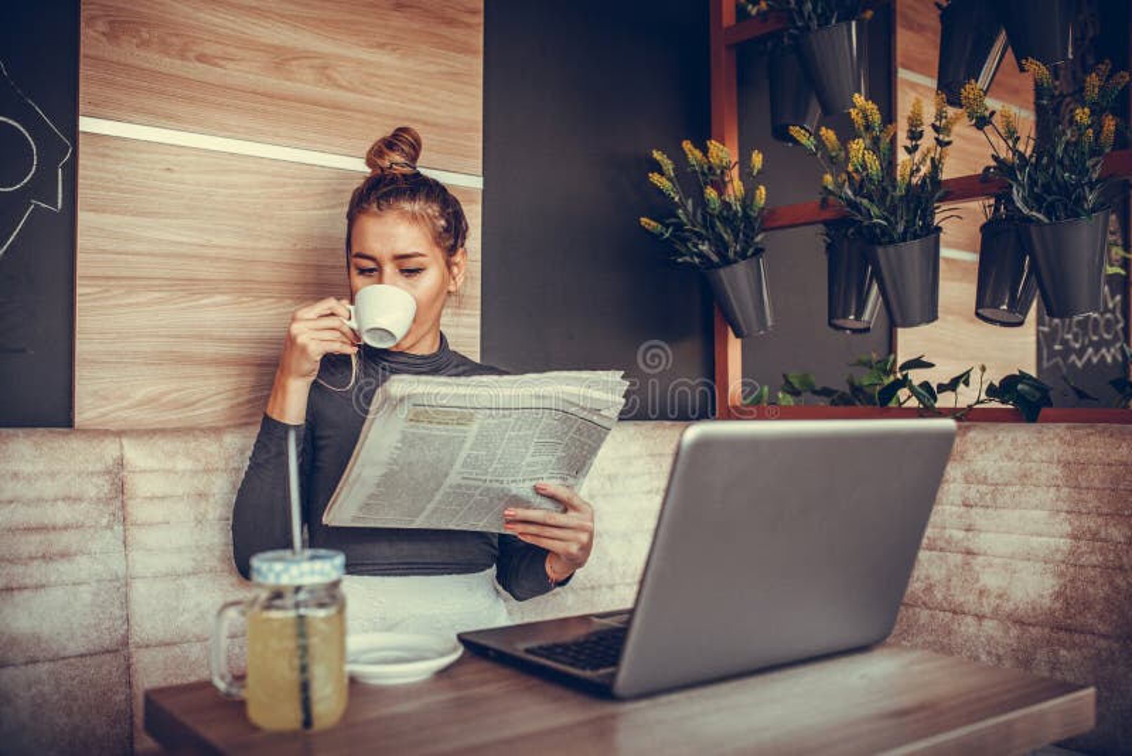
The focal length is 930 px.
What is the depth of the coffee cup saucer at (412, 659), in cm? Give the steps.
Edges: (346, 654), (462, 654)
Real span ≈ 11.6 cm
Apparent span = 462 - 346 = 116 px
Distance = focal length * real span / apparent span = 930 * 11.6 / 116 = 93.0 cm
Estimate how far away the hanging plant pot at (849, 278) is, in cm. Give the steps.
Edges: (846, 225), (849, 333)
Real span ≈ 23.6 cm
Apparent span = sqrt((849 - 846)^2 + (333 - 225)^2) = 108 px
Distance = focal length * real span / apparent span = 930 * 23.6 / 108 = 203.2 cm
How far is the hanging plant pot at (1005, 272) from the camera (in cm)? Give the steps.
Edges: (1009, 219), (1001, 326)
Real span ≈ 20.8 cm
Apparent span = sqrt((1009 - 1001)^2 + (326 - 219)^2) = 107 px
Distance = focal length * real span / apparent span = 930 * 20.8 / 107 = 180.8 cm
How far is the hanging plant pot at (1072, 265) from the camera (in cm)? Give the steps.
Edges: (1066, 219), (1066, 319)
Real span ≈ 17.6 cm
Apparent span = 319 - 219 = 100 px
Distance = focal length * real span / apparent span = 930 * 17.6 / 100 = 163.7 cm
